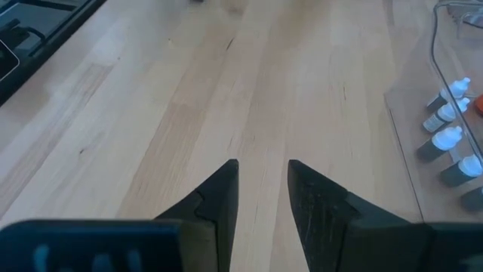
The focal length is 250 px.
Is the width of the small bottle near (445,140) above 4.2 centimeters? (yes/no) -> no
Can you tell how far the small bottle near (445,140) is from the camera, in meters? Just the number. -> 0.231
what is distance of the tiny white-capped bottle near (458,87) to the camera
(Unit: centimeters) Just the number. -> 26.0
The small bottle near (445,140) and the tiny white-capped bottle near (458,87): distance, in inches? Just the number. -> 2.9
